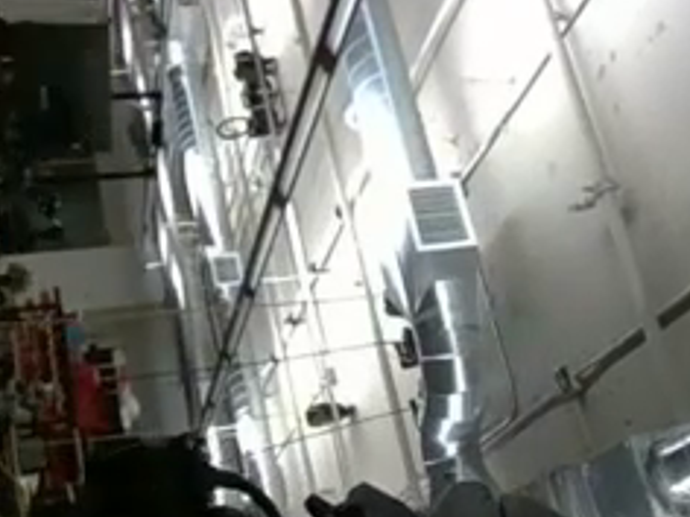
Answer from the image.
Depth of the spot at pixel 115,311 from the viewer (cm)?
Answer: Close to 470.8 centimeters.
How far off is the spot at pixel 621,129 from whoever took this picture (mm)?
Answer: That's 3292 millimeters.
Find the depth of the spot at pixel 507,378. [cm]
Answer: It's about 403.7 centimeters away.
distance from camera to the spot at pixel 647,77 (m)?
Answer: Maybe 3.158 meters.
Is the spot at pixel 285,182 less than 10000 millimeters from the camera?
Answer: Yes.
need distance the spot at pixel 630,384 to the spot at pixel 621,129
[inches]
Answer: I'd say 35.1 inches.
